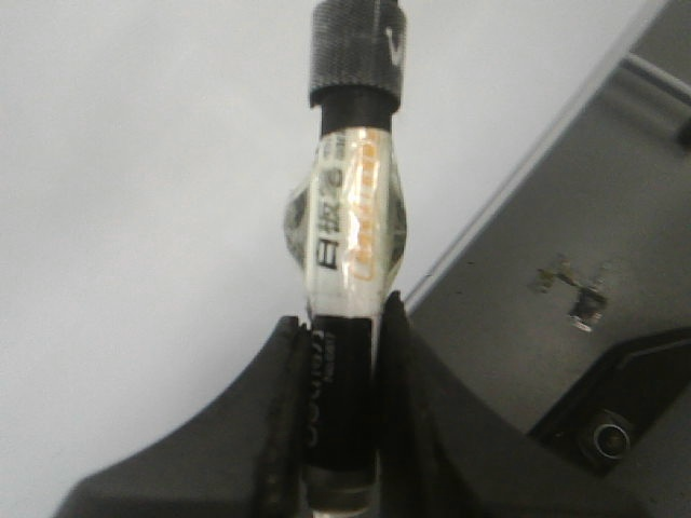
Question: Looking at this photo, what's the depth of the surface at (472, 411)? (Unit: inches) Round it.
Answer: 3 in

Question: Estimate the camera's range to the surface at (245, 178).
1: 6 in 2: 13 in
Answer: 2

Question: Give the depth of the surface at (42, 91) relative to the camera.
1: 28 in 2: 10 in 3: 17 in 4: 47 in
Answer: 2

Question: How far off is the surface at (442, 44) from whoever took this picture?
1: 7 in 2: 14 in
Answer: 2

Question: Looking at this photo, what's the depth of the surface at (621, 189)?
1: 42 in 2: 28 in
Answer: 1

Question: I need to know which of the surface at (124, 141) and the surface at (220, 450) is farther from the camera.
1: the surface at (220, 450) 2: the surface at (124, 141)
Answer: 2

